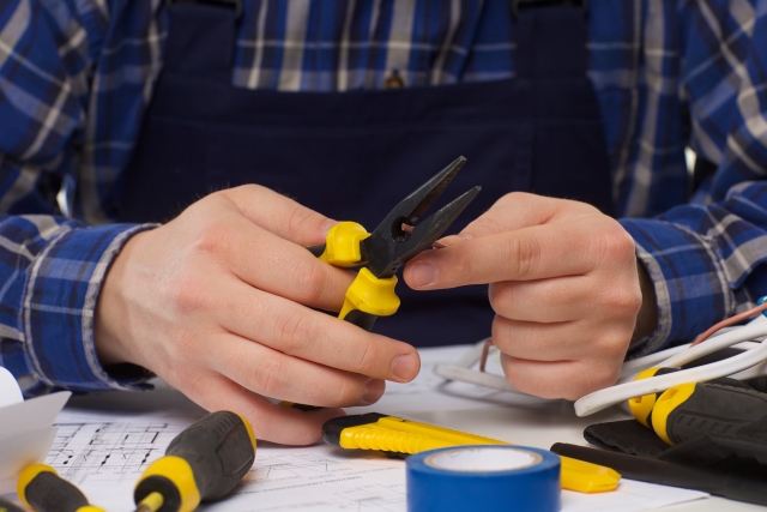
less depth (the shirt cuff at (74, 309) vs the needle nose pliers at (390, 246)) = needle nose pliers
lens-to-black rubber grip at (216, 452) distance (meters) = 0.52
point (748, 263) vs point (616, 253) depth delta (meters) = 0.14
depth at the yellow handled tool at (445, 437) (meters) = 0.57
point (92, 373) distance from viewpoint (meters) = 0.70
